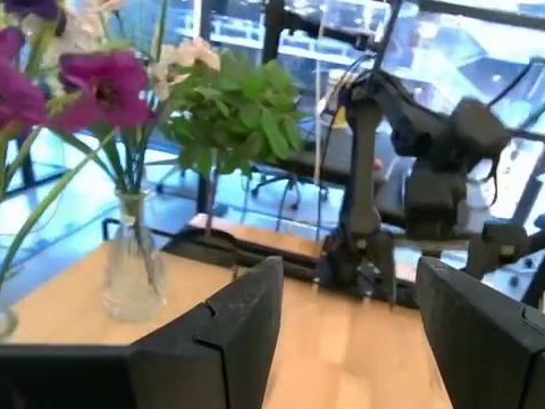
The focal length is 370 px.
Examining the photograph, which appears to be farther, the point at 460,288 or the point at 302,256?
the point at 302,256

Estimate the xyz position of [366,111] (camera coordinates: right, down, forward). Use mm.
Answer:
(178, -175, 685)

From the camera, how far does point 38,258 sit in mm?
2159

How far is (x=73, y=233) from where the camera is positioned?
244.6 cm

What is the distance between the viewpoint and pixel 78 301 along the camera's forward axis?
17.45 inches

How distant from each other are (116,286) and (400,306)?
559mm

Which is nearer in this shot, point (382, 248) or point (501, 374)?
point (501, 374)

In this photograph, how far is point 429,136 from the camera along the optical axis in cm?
45.1

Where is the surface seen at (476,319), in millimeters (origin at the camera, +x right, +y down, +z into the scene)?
(40, 23, 68)

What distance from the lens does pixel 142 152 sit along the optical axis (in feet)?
1.170

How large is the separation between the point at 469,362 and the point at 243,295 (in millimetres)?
49

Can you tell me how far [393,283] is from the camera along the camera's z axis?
16.24 inches

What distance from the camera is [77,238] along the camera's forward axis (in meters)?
2.399

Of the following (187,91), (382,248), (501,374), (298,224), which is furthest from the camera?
(298,224)

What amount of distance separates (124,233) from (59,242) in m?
2.255

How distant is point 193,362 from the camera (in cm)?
5.0

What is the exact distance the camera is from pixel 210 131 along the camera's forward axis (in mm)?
514

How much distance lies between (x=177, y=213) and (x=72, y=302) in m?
2.358

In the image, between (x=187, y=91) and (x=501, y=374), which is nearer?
(x=501, y=374)

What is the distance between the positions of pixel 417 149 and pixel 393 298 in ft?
0.638

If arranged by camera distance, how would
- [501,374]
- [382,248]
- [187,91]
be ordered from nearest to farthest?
[501,374]
[382,248]
[187,91]

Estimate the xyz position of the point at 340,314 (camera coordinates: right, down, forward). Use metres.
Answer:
(0.132, 0.213, 0.704)

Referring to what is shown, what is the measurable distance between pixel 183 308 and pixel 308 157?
739 millimetres
